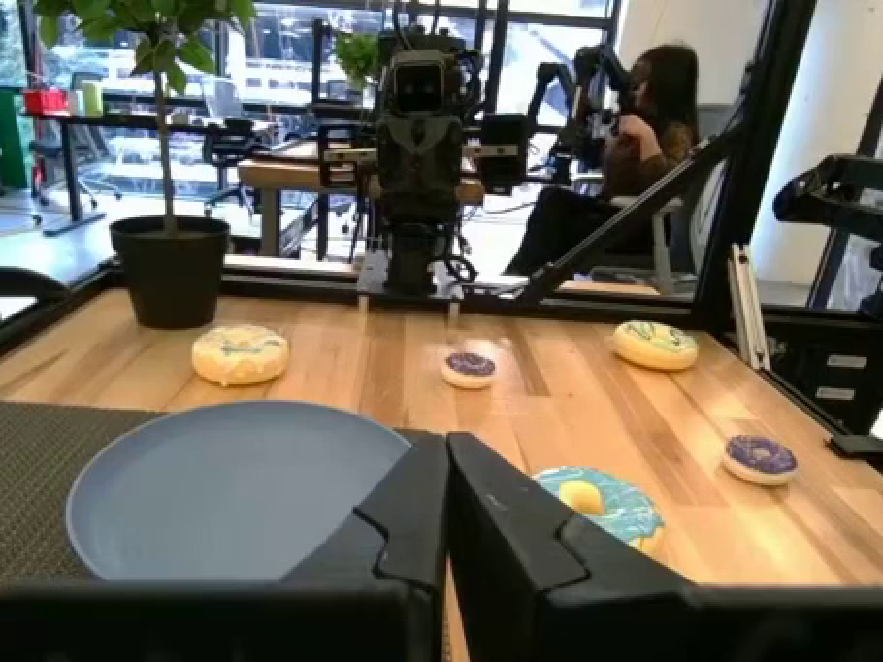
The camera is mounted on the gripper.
The forward offset of the tiny green donut at pixel <631, 521> from the gripper's fingertips along the approach axis is 8 inches.
The gripper is lined up with the tiny green donut at pixel <631, 521> once it moves 5 inches right and 6 inches down.
The tiny cream donut at pixel <239, 356> is at a depth of 21 inches.
The side offset from the fingertips to the tiny cream donut at pixel <239, 356> works out to 6 inches left.
